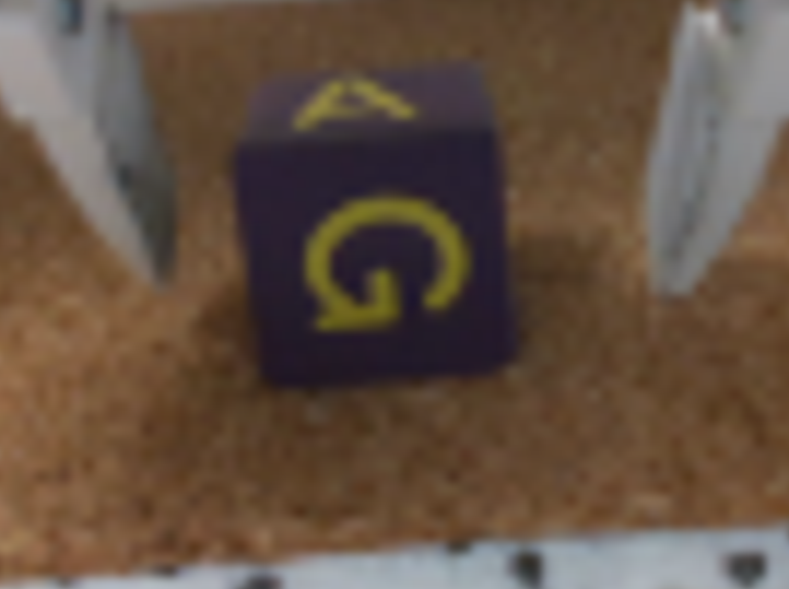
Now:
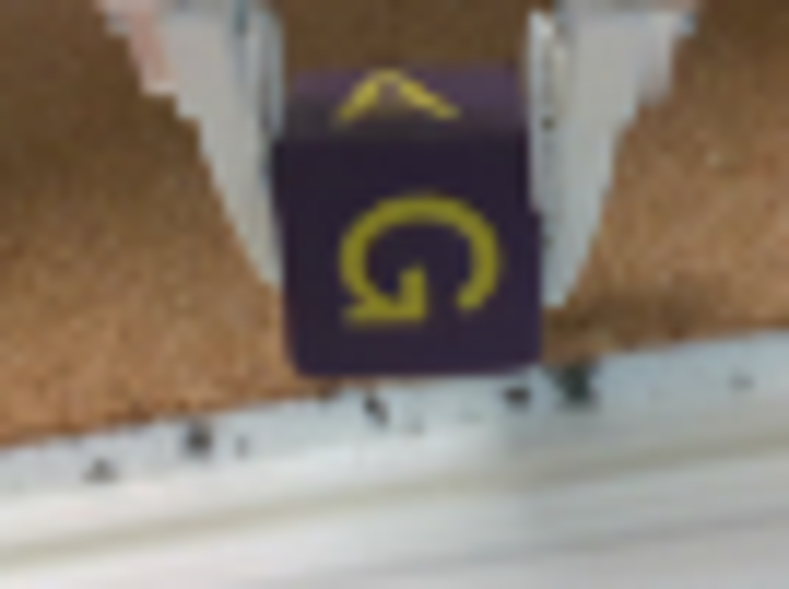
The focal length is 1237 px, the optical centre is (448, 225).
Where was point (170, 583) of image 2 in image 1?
out of view
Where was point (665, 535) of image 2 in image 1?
out of view
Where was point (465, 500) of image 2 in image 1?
out of view
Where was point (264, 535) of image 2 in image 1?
out of view
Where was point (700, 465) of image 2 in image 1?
out of view
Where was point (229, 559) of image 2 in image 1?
out of view
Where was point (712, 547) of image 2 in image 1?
out of view
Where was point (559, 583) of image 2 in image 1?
out of view
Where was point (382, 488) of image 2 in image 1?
out of view
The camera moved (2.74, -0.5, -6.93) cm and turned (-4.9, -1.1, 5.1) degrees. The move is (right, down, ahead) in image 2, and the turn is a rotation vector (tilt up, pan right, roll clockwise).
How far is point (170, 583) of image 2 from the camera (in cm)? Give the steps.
Same point in image 1: out of view, so can't triangulate
Estimated depth: about 19.7 cm
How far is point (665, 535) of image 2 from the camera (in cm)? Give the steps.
Same point in image 1: out of view, so can't triangulate
Estimated depth: about 18.8 cm
